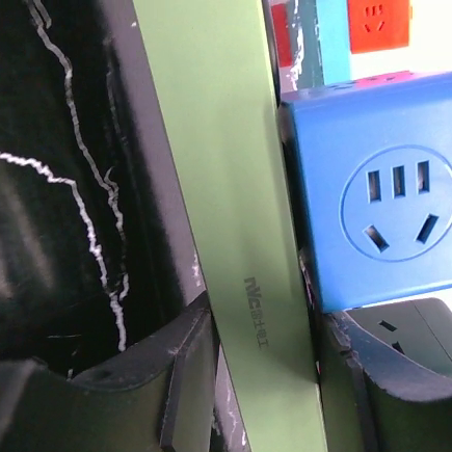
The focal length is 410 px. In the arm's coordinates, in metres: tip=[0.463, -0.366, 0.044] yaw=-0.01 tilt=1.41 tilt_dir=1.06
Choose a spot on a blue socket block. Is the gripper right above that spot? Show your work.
Blue socket block: pixel (403, 160)
Spot straight below the gripper: (188, 305)
Error right in the image ≈ -0.044 m, ignoring height (the point only appears right of the landing spot because of the viewpoint)
Error up in the image ≈ 0.033 m
Image right, in the arm's axes = (cos(yaw), sin(yaw)) = (cos(-0.01), sin(-0.01)) = (1.000, -0.010)
Image up, in the arm's axes = (-sin(yaw), cos(yaw)) = (0.010, 1.000)
Move = error right × image right + error up × image up = -0.044 × (1.000, -0.010) + 0.033 × (0.010, 1.000) = (-0.044, 0.033) m
Goal = tip + move = (0.463, -0.366) + (-0.044, 0.033) = (0.419, -0.333) m
Distance to move = √((-0.044)² + 0.033²) = 0.055 m
Lined up (within 0.02 m)? 0.055 ≥ 0.02, so no
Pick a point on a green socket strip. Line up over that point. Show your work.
Green socket strip: pixel (207, 49)
Spot straight below the gripper: (188, 305)
Error right in the image ≈ -0.069 m, ignoring height (the point only appears right of the landing spot because of the viewpoint)
Error up in the image ≈ 0.054 m
Image right, in the arm's axes = (cos(yaw), sin(yaw)) = (cos(-0.01), sin(-0.01)) = (1.000, -0.010)
Image up, in the arm's axes = (-sin(yaw), cos(yaw)) = (0.010, 1.000)
Move = error right × image right + error up × image up = -0.069 × (1.000, -0.010) + 0.054 × (0.010, 1.000) = (-0.068, 0.055) m
Goal = tip + move = (0.463, -0.366) + (-0.068, 0.055) = (0.395, -0.311) m
Distance to move = √((-0.068)² + 0.055²) = 0.087 m
Lined up already (within 0.02 m)? 0.087 ≥ 0.02, so no
